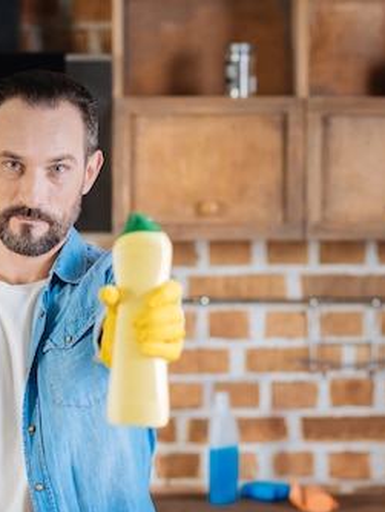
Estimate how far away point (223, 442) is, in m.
3.254
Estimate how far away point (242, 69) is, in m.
3.207
